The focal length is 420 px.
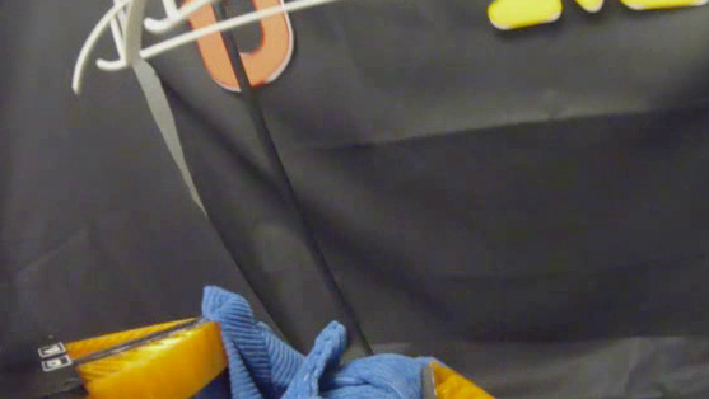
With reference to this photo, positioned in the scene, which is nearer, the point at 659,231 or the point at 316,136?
the point at 659,231

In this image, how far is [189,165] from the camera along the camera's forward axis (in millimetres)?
1040

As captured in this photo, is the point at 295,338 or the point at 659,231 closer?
the point at 659,231

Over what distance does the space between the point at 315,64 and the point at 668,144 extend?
64.2 cm

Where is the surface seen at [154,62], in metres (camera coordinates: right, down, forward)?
(-0.536, -0.404, 0.923)

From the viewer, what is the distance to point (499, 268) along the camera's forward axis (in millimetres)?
773

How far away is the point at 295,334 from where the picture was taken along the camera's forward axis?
1147 mm

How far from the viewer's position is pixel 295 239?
3.265 feet

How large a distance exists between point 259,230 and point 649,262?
90.7 cm

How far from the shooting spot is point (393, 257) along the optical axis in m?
0.876

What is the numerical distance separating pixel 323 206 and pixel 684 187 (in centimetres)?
71.8

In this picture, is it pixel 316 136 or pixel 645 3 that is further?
pixel 316 136

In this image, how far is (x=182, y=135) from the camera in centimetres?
100.7

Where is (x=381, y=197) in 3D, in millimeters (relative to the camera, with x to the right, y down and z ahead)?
(53, -4, 809)

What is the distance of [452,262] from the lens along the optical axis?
81.6 cm

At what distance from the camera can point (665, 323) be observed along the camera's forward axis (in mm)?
693

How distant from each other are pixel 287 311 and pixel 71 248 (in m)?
0.664
